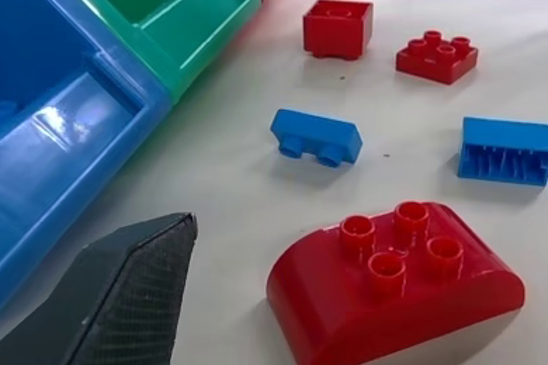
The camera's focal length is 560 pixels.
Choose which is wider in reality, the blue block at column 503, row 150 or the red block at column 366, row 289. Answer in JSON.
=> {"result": "red block"}
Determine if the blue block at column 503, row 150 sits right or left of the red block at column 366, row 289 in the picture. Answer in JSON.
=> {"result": "right"}
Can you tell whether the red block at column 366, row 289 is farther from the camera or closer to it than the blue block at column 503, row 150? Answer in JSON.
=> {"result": "closer"}
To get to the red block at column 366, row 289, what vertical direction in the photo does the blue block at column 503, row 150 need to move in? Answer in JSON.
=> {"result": "down"}
